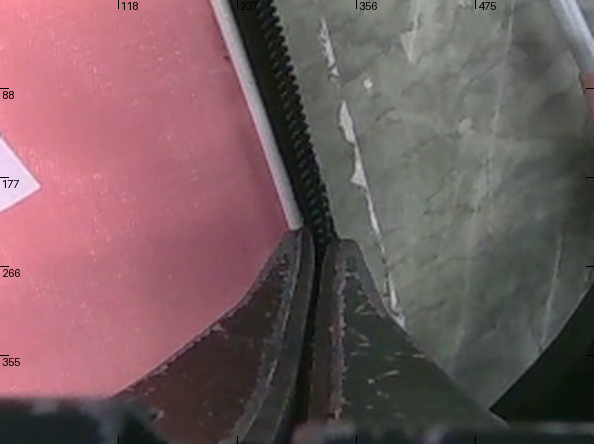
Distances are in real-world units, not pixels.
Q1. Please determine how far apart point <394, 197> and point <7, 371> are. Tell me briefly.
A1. Looks like 105 mm.

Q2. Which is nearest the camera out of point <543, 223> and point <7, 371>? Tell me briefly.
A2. It's point <7, 371>.

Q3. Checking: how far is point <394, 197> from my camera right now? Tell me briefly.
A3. Depth: 235 mm.

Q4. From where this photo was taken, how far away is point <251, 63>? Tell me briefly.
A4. 205 mm from the camera.

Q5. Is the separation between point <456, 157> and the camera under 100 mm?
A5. no

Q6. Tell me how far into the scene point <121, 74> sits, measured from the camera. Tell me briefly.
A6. About 201 mm from the camera.

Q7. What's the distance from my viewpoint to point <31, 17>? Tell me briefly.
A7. The depth is 195 mm.

